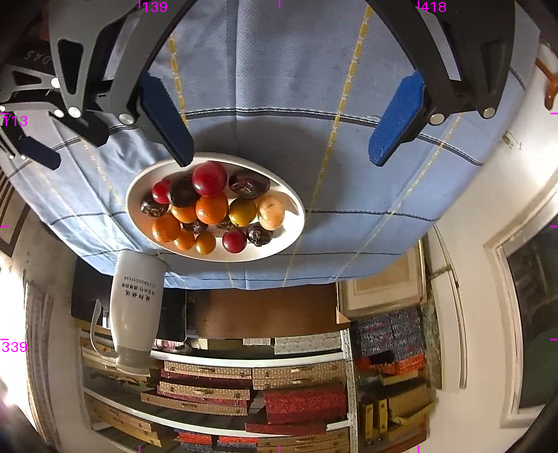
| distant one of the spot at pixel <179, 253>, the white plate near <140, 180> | the spot at pixel <179, 253> |
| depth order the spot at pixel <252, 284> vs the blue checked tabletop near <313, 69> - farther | the spot at pixel <252, 284> |
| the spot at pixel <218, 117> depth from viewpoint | 7.4 inches |
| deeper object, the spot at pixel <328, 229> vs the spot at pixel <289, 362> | the spot at pixel <289, 362> |
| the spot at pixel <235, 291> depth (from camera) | 45.8 inches |
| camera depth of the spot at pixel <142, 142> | 7.6 inches |
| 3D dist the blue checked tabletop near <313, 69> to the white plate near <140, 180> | 8.6 inches |
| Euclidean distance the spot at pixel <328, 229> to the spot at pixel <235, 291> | 36.7 inches |
